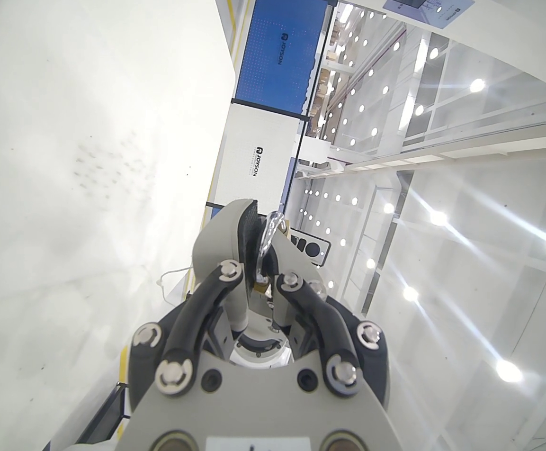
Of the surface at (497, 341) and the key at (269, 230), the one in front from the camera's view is the key at (269, 230).
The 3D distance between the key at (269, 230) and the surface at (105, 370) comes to 37.2 cm.
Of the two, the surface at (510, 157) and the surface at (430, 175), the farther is the surface at (430, 175).
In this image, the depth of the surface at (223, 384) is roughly 5.8 cm.
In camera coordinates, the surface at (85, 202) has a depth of 19.1 cm.
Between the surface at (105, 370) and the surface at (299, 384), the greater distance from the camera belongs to the surface at (105, 370).
